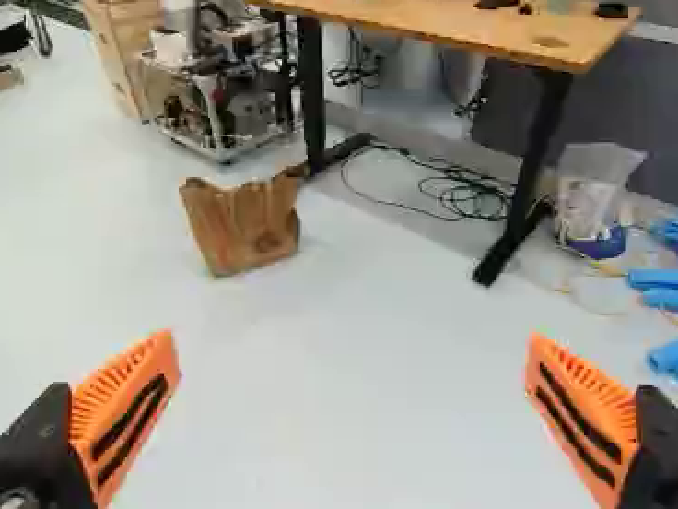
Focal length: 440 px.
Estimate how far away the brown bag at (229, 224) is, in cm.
132.0
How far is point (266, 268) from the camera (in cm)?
143.0
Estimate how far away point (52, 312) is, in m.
1.282
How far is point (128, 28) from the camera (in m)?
1.905
